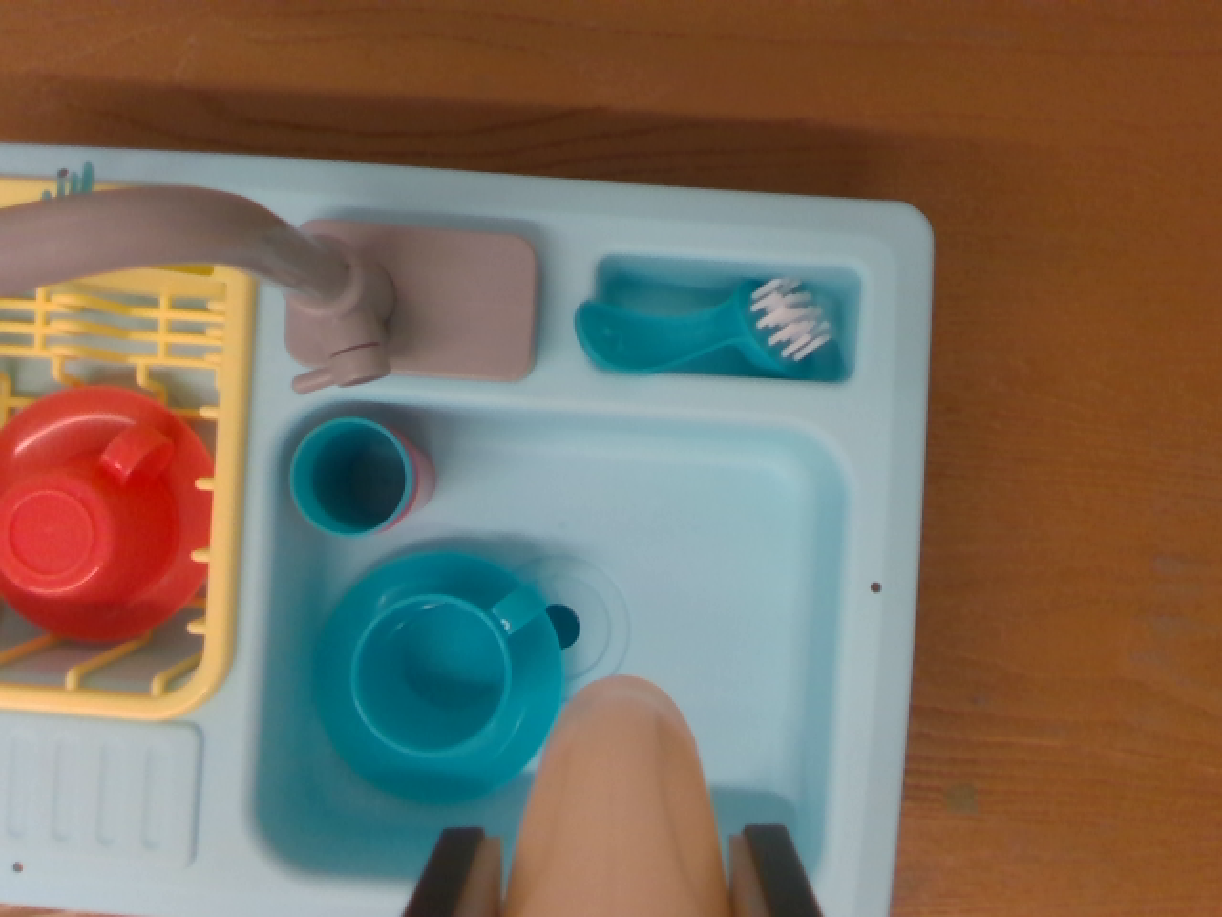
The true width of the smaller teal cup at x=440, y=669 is 97 mm.
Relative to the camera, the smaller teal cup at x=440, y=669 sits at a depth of 463 mm.
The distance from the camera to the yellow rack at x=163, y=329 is 445 mm.
